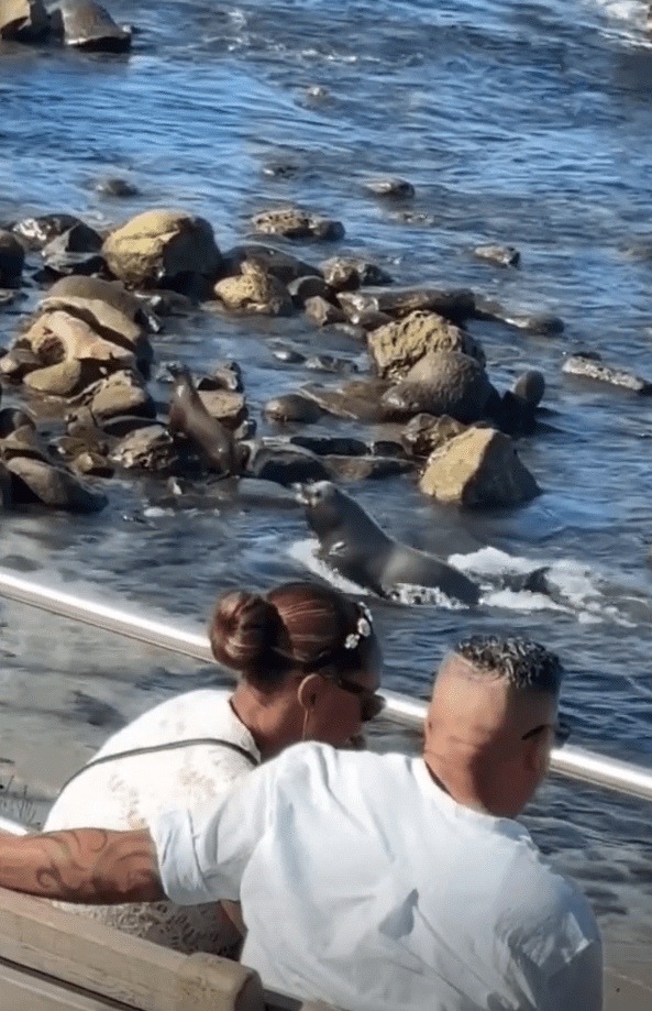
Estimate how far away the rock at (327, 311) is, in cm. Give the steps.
Edge pixels: (306, 298), (344, 322)
True span ≈ 32.5 cm
Span in pixels = sqrt((344 - 306)^2 + (322 - 298)^2) = 45 px
Focal length ≈ 2020 px
Depth = focal length * true span / span in pixels = 2020 * 32.5 / 45 = 1458.9 cm
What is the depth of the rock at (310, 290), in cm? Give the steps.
Edge pixels: (288, 290), (332, 290)
True span ≈ 33.5 cm
Span in pixels = 332 - 288 = 44 px
Depth = focal length * true span / span in pixels = 2020 * 33.5 / 44 = 1538.0 cm
